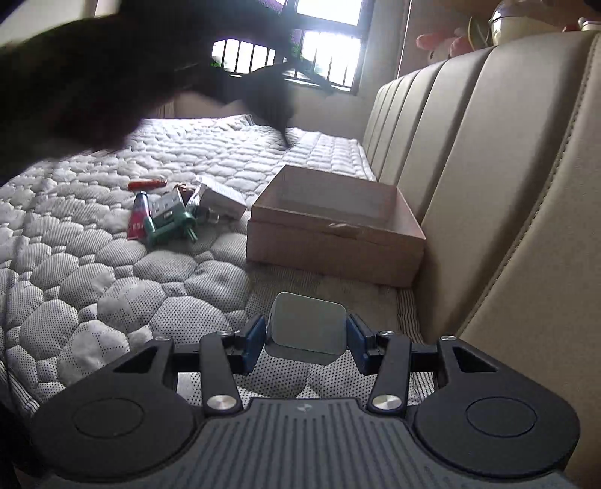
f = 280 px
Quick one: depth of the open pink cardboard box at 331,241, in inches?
12.1 inches
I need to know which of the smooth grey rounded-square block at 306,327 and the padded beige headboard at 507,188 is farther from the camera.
The padded beige headboard
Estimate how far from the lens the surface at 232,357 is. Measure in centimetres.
9.1 centimetres
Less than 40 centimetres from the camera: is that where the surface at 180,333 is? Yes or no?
Yes
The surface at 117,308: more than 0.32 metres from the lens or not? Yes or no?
No
